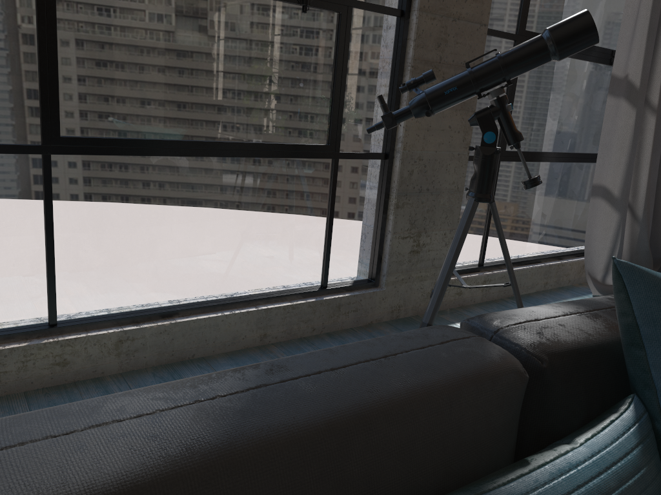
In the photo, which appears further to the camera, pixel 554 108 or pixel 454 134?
pixel 554 108

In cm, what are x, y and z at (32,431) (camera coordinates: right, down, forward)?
(-31, 19, 60)

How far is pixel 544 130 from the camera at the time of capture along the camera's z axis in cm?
330

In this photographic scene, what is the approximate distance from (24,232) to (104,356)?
1.70 feet

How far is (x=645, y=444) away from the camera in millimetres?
886

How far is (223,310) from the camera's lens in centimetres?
235

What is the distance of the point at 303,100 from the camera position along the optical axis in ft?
7.69

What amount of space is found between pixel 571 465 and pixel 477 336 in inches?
9.6

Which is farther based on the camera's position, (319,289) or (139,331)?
(319,289)

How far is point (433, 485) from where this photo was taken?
76 cm

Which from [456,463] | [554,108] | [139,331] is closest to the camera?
[456,463]

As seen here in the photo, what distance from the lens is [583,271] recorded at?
3809 mm

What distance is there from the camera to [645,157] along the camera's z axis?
3382 mm

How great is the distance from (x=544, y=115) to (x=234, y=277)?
6.70 ft

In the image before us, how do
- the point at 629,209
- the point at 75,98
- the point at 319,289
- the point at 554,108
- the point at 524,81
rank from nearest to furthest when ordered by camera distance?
the point at 75,98 < the point at 319,289 < the point at 524,81 < the point at 554,108 < the point at 629,209

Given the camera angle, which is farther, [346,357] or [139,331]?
[139,331]

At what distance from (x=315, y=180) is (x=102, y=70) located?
37.7 inches

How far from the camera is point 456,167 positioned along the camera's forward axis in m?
2.85

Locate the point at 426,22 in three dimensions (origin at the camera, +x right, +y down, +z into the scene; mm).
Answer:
(421, -987, 2512)

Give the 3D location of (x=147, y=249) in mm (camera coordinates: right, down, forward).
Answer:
(-681, 6, 2132)

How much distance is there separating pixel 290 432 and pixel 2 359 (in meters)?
1.60

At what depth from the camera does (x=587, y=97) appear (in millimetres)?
3452

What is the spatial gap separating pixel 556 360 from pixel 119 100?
5.32 feet
